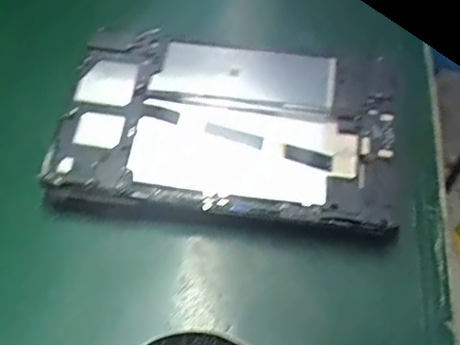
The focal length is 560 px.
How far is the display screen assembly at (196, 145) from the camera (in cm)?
41.8
